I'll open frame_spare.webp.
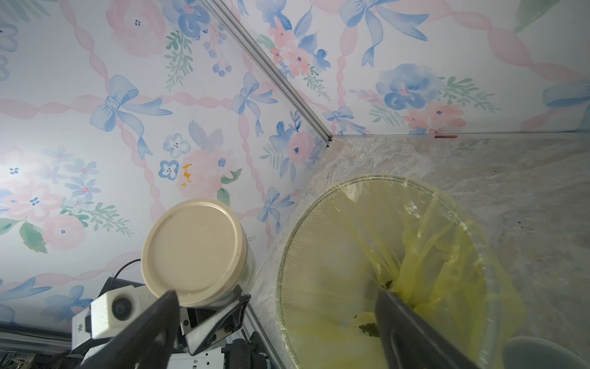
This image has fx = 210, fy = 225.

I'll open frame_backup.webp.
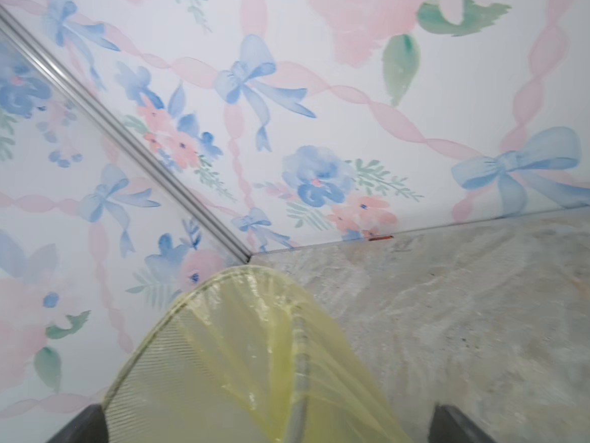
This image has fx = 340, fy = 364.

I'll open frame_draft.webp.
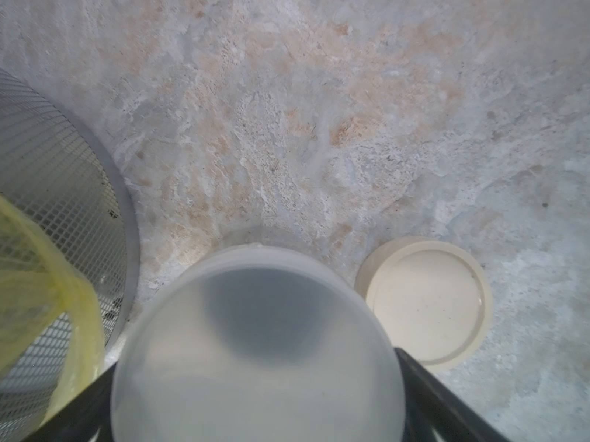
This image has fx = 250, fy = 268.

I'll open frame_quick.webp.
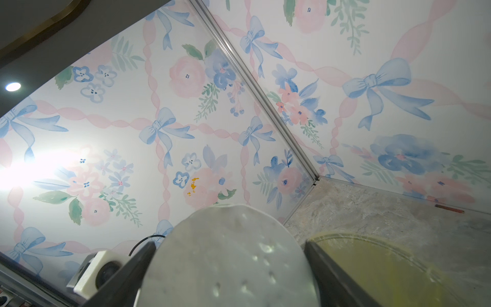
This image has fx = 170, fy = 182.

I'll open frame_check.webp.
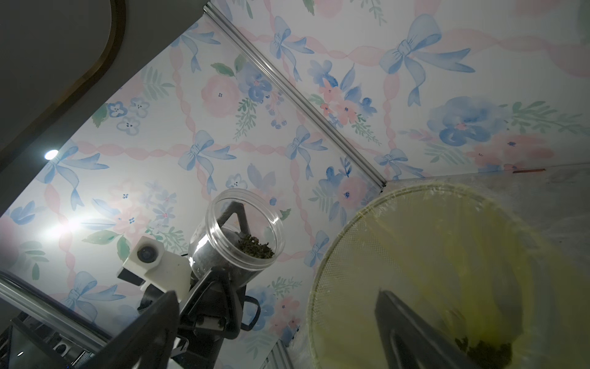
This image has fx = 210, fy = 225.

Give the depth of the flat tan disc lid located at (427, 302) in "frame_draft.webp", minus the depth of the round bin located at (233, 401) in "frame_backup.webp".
-8.6in.

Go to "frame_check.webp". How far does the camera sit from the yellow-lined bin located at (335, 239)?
14.9in.

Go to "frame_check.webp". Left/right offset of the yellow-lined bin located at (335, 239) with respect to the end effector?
Right: 3.7in.

